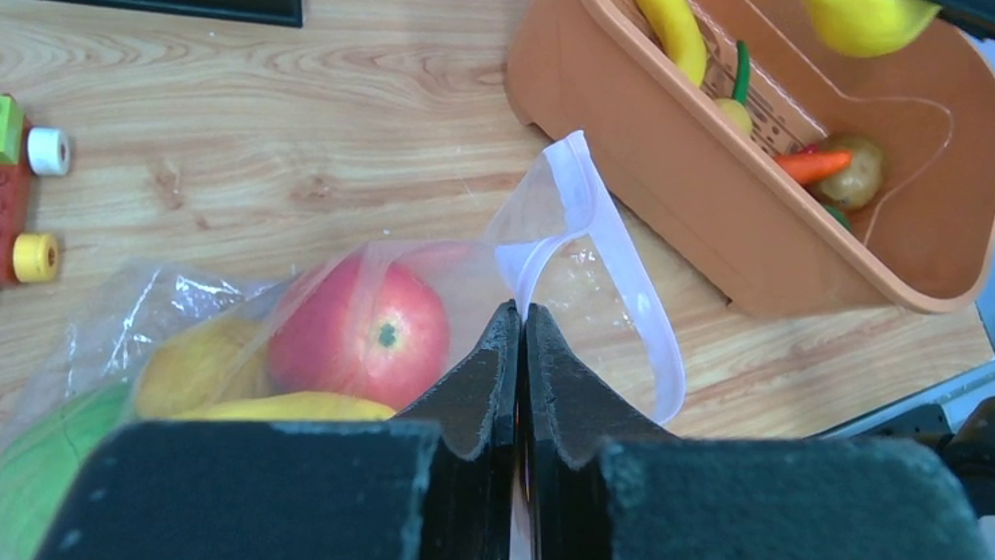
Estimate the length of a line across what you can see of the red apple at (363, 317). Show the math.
Real size ≈ 5.1 cm
Edges: (350, 394), (372, 274)
Size in the image = √((372 − 350)² + (394 − 274)²) = 122 px
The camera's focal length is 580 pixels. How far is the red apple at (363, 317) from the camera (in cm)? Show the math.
Depth = focal length × real size / size in the image = 580 × 5.1 / 122 = 24.2 cm
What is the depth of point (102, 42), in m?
0.37
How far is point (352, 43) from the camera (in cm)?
44.1
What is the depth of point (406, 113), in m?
0.44
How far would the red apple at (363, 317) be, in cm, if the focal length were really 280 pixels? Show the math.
Depth = focal length × real size / size in the image = 280 × 5.1 / 122 = 11.7 cm
